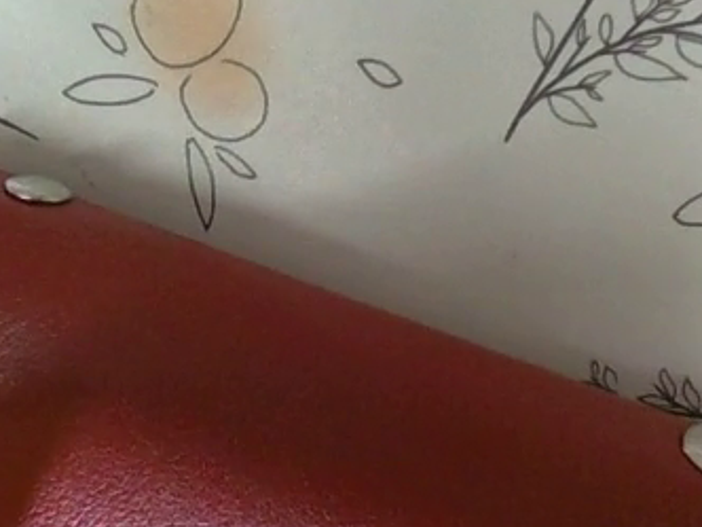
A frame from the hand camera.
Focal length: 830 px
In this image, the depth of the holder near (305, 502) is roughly 73 millimetres.
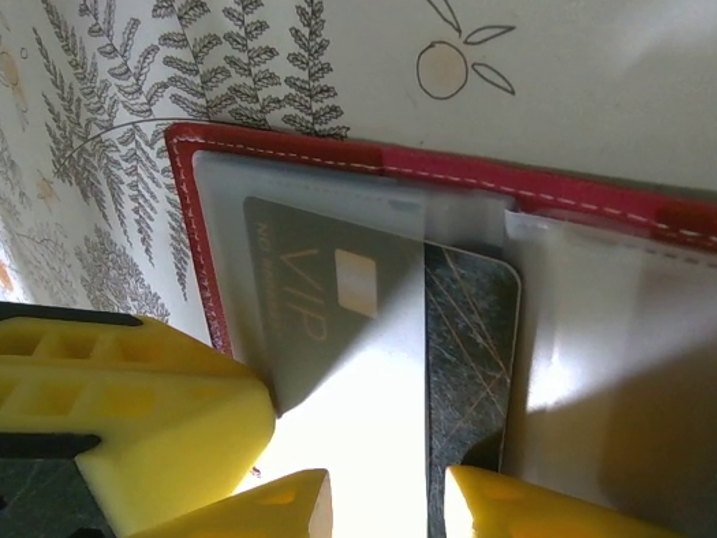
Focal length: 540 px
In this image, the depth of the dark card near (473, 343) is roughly 80 millimetres.
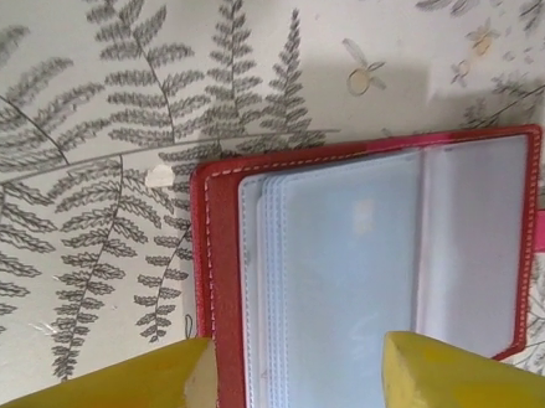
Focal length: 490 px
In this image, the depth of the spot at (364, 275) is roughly 148 millimetres.
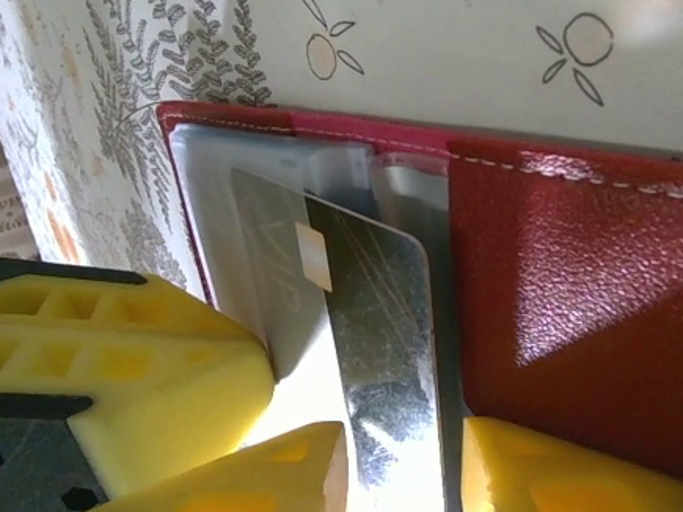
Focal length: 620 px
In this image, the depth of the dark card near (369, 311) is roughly 100 millimetres.
